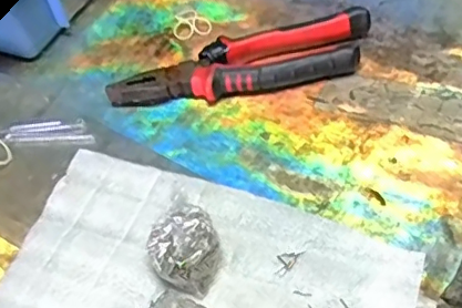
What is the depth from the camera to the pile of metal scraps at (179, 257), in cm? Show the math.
Edge pixels: (190, 204), (190, 294)
Real span across the line of sight ≈ 5.8 cm
Span in pixels = 294 − 204 = 90 px
Focal length ≈ 620 px
Depth = focal length × real span / span in pixels = 620 × 5.8 / 90 = 40.0 cm
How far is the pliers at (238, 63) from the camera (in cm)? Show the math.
Edge pixels: (106, 95), (364, 37)
Real span across the line of sight ≈ 21.4 cm
Span in pixels = √((364 − 106)² + (95 − 37)²) = 264 px
Depth = focal length × real span / span in pixels = 620 × 21.4 / 264 = 50.3 cm
